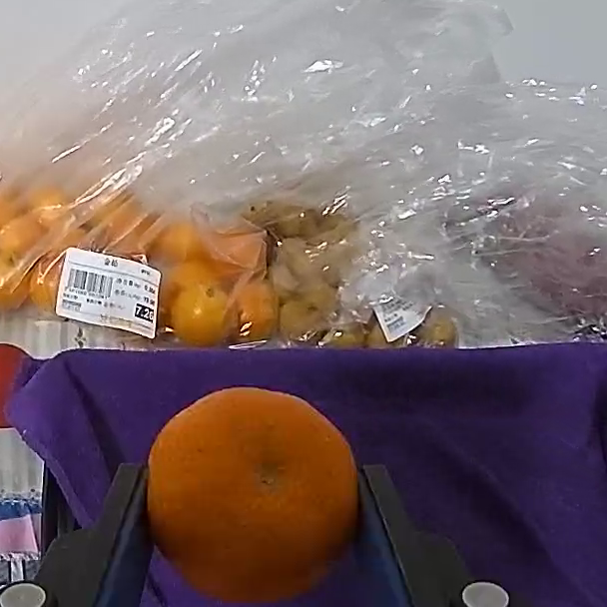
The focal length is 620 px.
Prompt: Looking at the picture, what's the actual width of the big orange at (253, 504) (inches)?
Response: 1.4 inches.

Prompt: Estimate depth: the big orange at (253, 504). Answer in inches.
Response: 3.9 inches.

